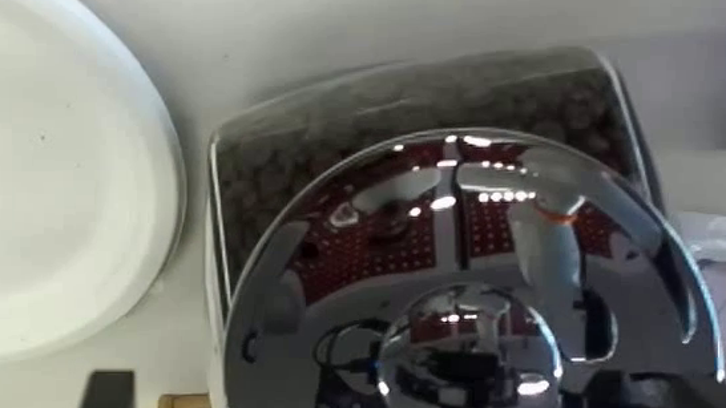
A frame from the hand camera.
Check if the lid at pixel (470,358) is closer to camera than the spot at (722,166).
yes
Work out how far the lid at pixel (470,358) is from the container at pixel (283,145).
about 8.5 centimetres
Checking: how far is the container at pixel (283,145) from my camera right now?
about 29.6 centimetres
How far do you reckon the spot at (400,201) is from the spot at (568,320)?
about 5.4 centimetres
